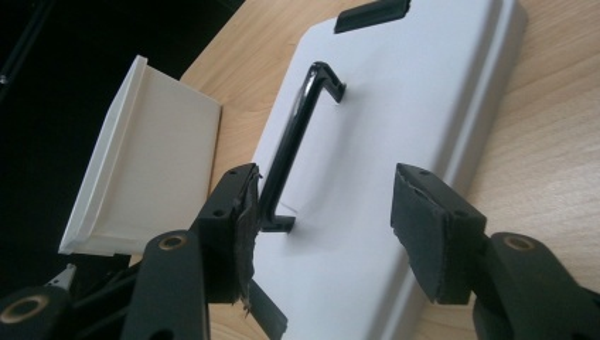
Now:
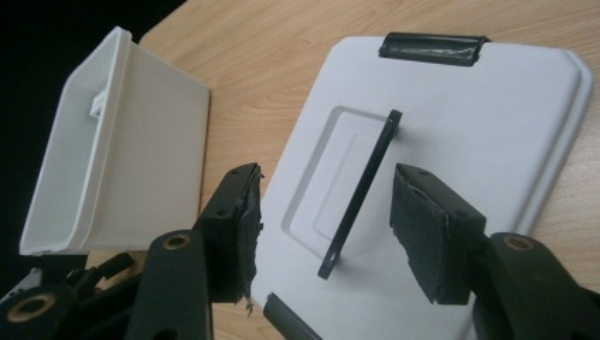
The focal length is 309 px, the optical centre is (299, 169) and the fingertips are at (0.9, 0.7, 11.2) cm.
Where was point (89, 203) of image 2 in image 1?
[99, 193]
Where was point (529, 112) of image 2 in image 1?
[453, 42]
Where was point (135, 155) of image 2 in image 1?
[144, 156]
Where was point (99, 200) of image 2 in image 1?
[108, 194]
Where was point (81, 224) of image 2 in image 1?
[89, 212]
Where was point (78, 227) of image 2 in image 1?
[87, 215]
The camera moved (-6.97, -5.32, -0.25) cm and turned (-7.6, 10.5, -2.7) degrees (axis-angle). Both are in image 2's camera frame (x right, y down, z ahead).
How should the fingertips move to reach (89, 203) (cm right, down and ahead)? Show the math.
Match in image 1: (99, 193)
Lens distortion: small
Corrected for the turn = (99, 193) rotated by (7.6, -10.5, 2.7) degrees = (6, 140)
Shift in x = 6 - 89 = -83 px
Pixels from centre = 6 - 299 = -293 px
Depth = (focal length * move right - pixels from centre * move ahead) / shift = (309 * (-6.97) - (-293) * (-0.25)) / (-83) = (-2153.73 - 73.25) / (-83) = -2226.98 / (-83) = 26.8 cm
Right of the camera ≈ -18.4 cm
Down from the camera ≈ 2.9 cm
From the fingertips = (right, down, depth) - fingertips = (-18.4, 2.9, 26.8) - (0.9, 0.7, 11.2) = (-19.3, 2.2, 15.6) cm
Is that point where the fingertips would close? no
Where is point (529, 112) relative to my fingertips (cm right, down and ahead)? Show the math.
Match in image 1: (453, 42)
Lens distortion: small
Corrected for the turn = (453, 42) rotated by (7.6, -10.5, 2.7) degrees = (401, 9)
Shift in x = 401 - 529 = -128 px
Pixels from centre = 401 - 299 = 102 px
Depth = (focal length * move right - pixels from centre * move ahead) / shift = (309 * (-6.97) - 102 * (-0.25)) / (-128) = (-2153.73 - (-25.5)) / (-128) = -2128.23 / (-128) = 16.6 cm
Right of the camera = (x - centre x) * depth / focal length = (529 - 299) * 16.6 / 309 = 12.4 cm
Down from the camera = (y - centre y) * depth / focal length = (112 - 169) * 16.6 / 309 = -3.1 cm
From the fingertips = (right, down, depth) - fingertips = (12.4, -3.1, 16.6) - (0.9, 0.7, 11.2) = (11.5, -3.8, 5.4) cm
Is that point where the fingertips would close? no
